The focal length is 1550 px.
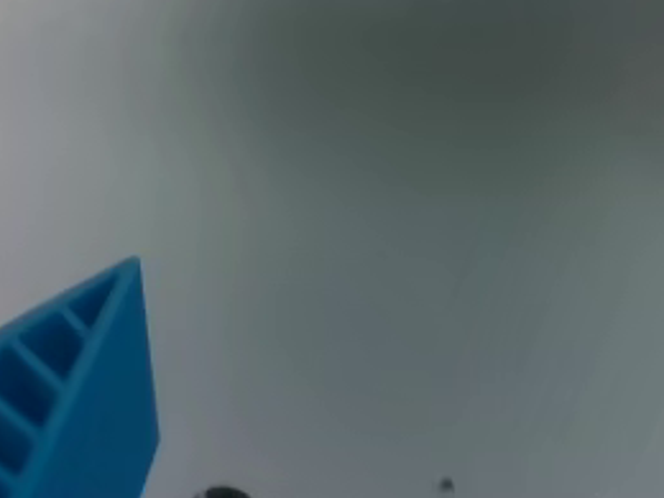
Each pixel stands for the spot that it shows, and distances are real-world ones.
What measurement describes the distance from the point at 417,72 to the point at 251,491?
114 millimetres

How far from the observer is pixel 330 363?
36.5 cm

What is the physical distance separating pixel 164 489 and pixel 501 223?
0.107m

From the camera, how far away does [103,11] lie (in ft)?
1.091

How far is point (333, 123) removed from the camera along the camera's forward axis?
0.340m

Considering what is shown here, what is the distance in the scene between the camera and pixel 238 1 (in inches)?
12.99

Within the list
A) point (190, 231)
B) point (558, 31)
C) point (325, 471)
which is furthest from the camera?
point (325, 471)

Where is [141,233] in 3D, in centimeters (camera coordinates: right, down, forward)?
(-4.3, -0.4, 35.4)

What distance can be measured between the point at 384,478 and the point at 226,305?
2.33 inches

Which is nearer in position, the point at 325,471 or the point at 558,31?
the point at 558,31

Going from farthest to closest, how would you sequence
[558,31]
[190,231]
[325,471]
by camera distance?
[325,471], [190,231], [558,31]

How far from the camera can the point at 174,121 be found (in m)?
0.342

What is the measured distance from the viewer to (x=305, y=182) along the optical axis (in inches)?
13.64

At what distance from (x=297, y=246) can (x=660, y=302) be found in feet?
0.277

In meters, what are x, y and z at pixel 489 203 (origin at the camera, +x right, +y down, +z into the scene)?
(0.035, -0.010, 0.346)

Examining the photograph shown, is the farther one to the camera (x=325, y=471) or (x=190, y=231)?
(x=325, y=471)

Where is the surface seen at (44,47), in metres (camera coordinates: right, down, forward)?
(-0.061, -0.043, 0.337)

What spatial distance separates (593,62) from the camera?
33.1cm

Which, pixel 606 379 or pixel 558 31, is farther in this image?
pixel 606 379

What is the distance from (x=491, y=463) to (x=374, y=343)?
0.043m

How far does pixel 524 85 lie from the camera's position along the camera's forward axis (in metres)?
0.334

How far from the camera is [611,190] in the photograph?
34.3cm
